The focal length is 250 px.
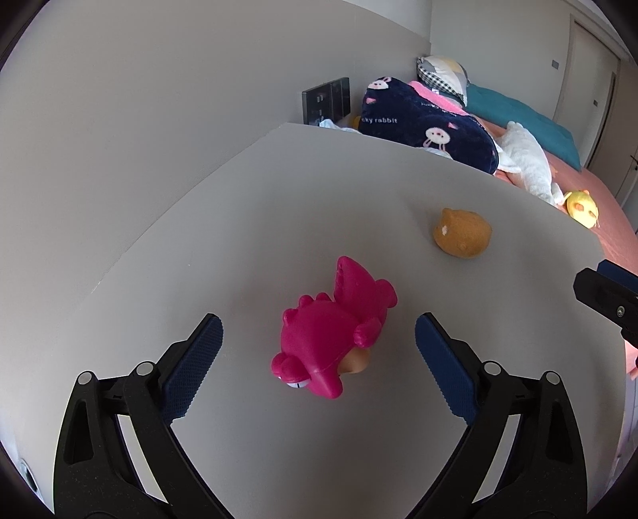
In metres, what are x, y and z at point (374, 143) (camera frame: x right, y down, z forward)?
(0.064, -0.134, 0.270)

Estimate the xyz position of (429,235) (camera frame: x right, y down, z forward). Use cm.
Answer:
(8.1, -1.4, 17.2)

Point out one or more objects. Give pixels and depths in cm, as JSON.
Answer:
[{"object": "table", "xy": [279, 200], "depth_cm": 20.1}]

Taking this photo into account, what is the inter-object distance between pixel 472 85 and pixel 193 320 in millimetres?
2029

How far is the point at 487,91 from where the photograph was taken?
45.89 inches

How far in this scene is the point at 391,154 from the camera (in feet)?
0.822

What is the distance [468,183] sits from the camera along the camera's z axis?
0.219 meters

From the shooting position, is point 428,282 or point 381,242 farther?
point 381,242

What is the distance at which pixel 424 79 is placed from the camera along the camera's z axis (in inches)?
47.69

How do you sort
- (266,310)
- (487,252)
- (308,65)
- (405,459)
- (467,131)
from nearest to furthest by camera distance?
1. (405,459)
2. (266,310)
3. (487,252)
4. (308,65)
5. (467,131)

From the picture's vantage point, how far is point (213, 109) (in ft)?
0.661

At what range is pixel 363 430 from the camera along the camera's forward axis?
0.309ft

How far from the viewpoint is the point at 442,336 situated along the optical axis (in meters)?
0.088

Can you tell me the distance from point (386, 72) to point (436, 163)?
0.651 metres

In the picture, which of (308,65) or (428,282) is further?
(308,65)

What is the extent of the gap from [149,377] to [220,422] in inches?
2.18

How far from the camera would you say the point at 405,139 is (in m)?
0.406

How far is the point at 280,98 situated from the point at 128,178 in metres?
0.225
